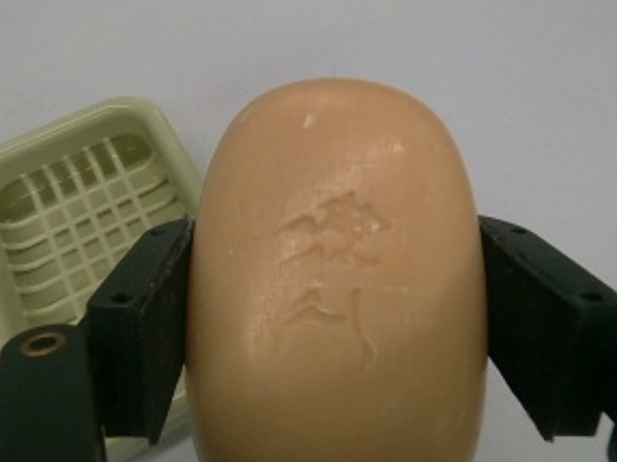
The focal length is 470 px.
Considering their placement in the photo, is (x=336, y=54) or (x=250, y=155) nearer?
(x=250, y=155)

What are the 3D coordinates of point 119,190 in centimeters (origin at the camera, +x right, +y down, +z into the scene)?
(-7.6, -1.6, 18.3)

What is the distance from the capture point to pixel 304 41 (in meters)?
0.241

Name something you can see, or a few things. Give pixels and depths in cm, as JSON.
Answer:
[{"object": "pale green slotted soap dish", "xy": [67, 213], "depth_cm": 17.7}, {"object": "peach-coloured soap bar", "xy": [332, 289], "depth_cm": 7.4}]

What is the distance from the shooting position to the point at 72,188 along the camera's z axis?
0.182 m

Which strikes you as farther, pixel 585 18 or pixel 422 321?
pixel 585 18

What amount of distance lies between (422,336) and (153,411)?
0.043 m

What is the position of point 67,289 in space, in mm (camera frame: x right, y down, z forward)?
(-88, 21, 164)

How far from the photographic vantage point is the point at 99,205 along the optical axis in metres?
0.179

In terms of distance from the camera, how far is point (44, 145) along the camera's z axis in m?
0.175

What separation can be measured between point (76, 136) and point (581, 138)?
22.2 centimetres

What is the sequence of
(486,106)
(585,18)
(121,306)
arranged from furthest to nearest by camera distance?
(585,18) → (486,106) → (121,306)

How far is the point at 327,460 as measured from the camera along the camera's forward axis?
0.070m

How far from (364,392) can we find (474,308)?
0.025 m

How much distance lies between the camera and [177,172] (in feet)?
0.558

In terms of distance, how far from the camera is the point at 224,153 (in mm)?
87

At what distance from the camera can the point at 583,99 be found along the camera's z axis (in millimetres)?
231

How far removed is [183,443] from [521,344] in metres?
0.125
